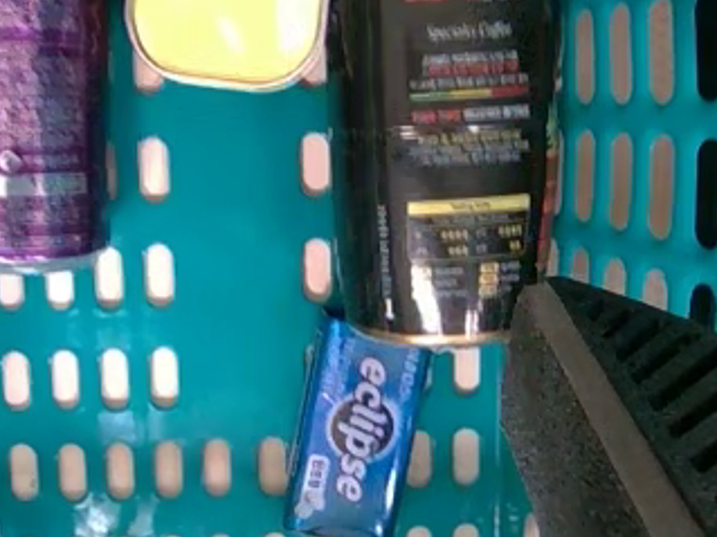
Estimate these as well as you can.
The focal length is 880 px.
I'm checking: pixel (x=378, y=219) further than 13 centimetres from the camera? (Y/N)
Y
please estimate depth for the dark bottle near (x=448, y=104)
approx. 24.2 centimetres
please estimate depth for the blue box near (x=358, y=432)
approx. 30.2 centimetres
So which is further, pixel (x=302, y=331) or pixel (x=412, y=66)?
pixel (x=302, y=331)
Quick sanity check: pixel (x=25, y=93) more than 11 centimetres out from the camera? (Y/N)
Y
